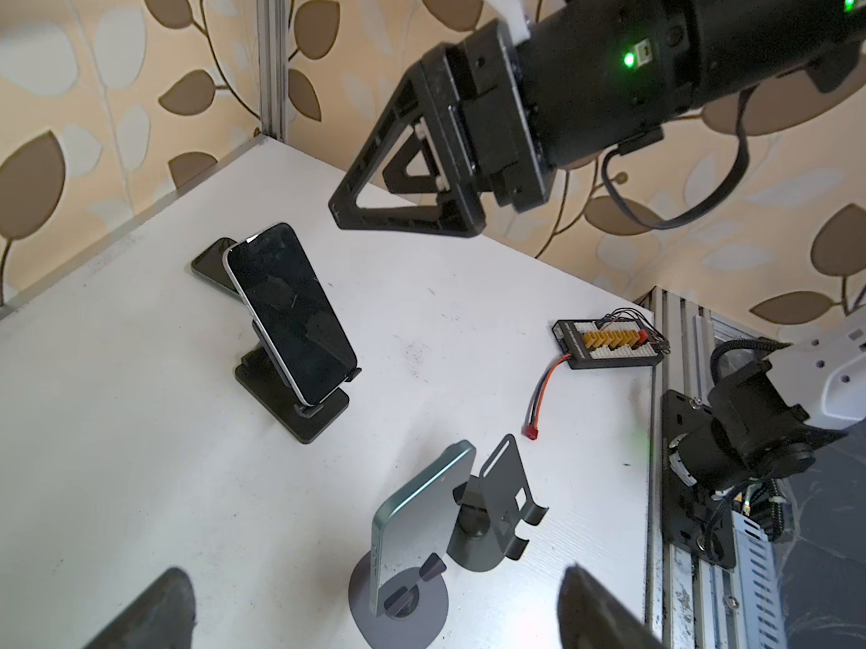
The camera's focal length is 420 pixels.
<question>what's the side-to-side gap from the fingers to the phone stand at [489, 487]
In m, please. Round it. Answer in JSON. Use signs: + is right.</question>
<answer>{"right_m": 0.09}</answer>
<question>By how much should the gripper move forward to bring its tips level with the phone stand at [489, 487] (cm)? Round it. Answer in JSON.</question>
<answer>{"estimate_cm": 19}</answer>
